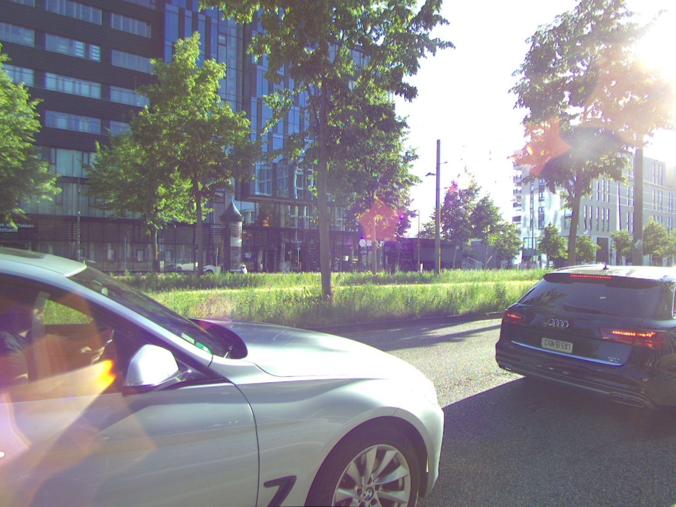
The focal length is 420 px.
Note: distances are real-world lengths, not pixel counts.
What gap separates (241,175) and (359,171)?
6.10 meters

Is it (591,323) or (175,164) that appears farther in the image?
(175,164)

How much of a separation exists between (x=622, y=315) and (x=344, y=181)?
1780 cm

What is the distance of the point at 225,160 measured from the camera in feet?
60.6

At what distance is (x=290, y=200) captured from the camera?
50716 millimetres

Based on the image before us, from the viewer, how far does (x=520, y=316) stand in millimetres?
4698

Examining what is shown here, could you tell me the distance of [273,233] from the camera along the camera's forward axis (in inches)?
1872

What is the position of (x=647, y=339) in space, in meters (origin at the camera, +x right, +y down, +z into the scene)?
(2.75, 0.73, 3.84)

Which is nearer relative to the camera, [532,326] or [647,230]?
[532,326]

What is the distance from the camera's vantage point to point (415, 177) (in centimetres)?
2413

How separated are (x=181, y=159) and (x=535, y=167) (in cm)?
1390

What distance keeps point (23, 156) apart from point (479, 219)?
29547 mm

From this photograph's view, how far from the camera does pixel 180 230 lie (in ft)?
140

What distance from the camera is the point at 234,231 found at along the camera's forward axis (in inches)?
1144

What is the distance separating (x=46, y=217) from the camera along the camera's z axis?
3600 centimetres

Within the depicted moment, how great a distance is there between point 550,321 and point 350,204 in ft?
63.5

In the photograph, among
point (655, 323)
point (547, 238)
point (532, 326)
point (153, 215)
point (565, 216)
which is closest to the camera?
point (655, 323)

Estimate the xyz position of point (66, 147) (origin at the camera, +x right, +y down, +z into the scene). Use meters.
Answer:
(-24.89, -9.33, 36.96)

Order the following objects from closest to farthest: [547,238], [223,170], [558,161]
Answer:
1. [558,161]
2. [223,170]
3. [547,238]

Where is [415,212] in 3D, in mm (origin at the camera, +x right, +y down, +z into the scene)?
(7048, -3598, 38645)

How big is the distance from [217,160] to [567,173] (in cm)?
1399

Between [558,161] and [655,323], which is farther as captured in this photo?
[558,161]

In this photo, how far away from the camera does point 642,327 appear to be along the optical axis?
12.7 feet
